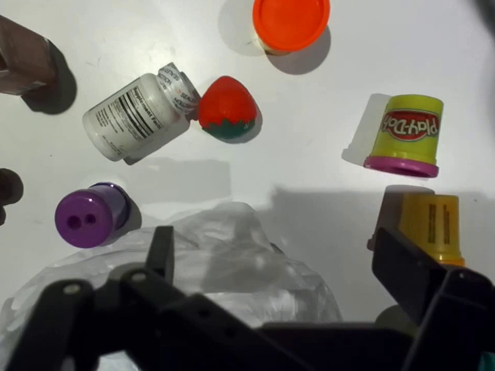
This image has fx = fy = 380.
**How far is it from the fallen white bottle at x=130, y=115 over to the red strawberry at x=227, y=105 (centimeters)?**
About 7.1 cm.

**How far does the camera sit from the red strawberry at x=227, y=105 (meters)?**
The depth is 0.272 m.

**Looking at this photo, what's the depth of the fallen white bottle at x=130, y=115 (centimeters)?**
I'd say 27.6 cm.

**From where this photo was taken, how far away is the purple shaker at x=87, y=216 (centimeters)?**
Roughly 28.5 cm from the viewpoint.

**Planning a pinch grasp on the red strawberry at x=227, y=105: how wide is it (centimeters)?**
roughly 4.5 cm

